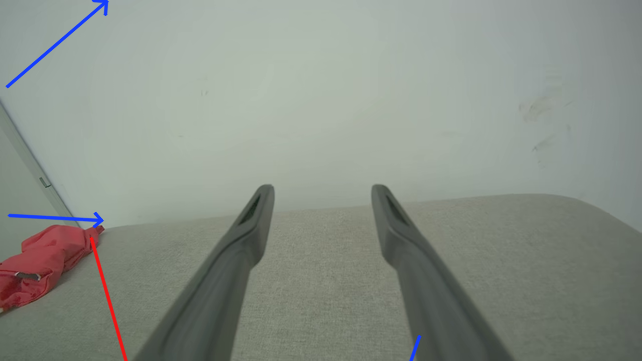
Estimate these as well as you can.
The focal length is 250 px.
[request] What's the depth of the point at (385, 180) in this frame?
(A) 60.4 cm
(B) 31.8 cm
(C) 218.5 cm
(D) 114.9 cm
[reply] A
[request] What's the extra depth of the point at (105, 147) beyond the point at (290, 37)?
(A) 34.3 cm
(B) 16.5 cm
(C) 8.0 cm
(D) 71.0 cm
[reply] B
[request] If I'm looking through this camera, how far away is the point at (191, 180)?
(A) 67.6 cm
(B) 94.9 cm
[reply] A
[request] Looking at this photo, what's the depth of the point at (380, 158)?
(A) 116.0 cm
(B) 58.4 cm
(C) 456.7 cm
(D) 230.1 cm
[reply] B
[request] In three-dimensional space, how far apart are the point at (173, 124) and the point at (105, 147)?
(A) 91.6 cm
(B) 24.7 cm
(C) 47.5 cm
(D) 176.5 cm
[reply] B
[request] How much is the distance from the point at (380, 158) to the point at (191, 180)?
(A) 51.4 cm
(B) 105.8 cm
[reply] A
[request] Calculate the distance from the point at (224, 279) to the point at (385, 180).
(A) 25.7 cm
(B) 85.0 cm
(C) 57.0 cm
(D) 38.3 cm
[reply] C
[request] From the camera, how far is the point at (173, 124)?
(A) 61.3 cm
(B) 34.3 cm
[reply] A
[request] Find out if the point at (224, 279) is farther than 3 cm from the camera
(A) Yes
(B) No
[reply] A
